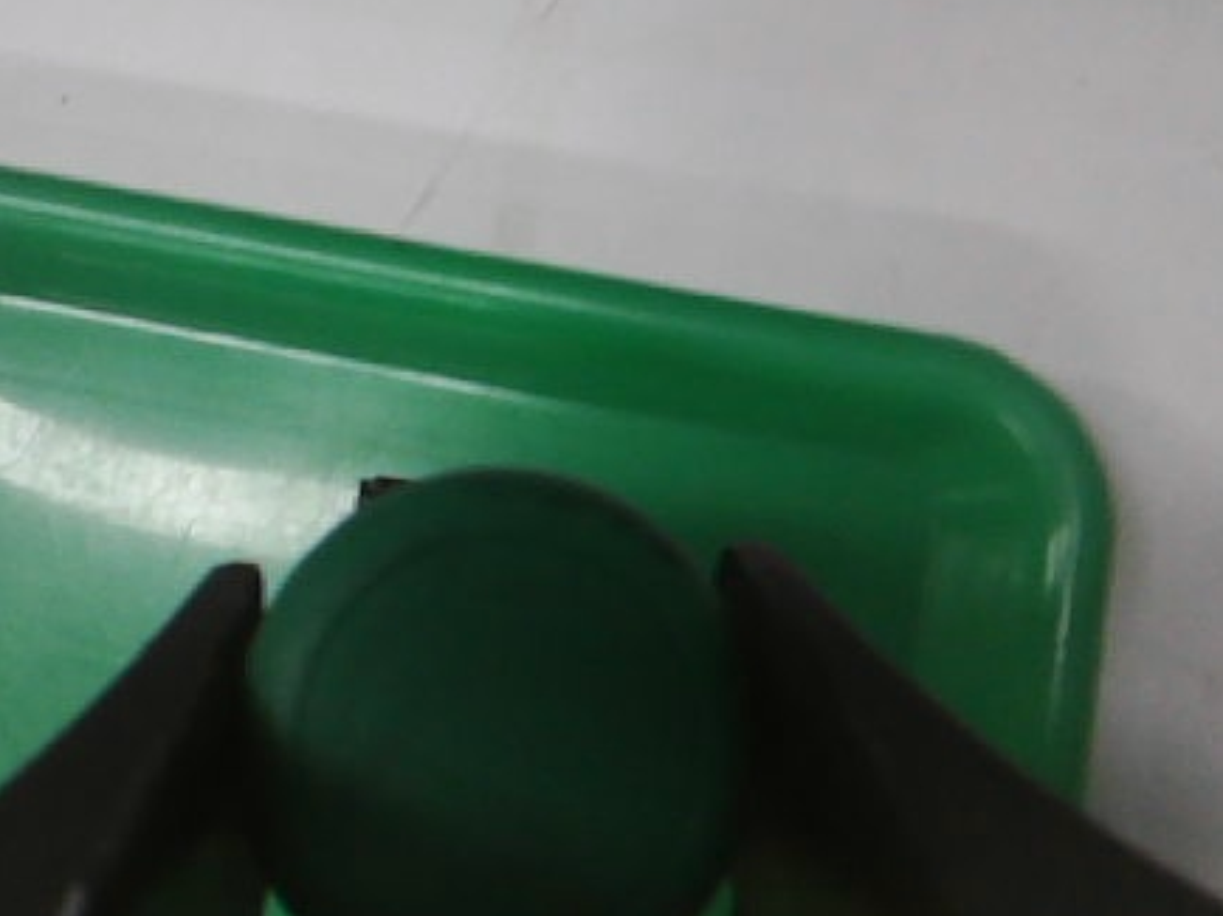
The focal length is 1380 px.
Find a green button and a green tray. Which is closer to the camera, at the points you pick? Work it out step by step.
Green button: at (494, 683), depth ≈ 9.6 cm
Green tray: at (900, 458), depth ≈ 23.9 cm
Comparison: 9.6 < 23.9
Closer: green button
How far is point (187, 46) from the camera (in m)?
0.263
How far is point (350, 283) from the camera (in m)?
0.230
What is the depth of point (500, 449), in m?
0.250
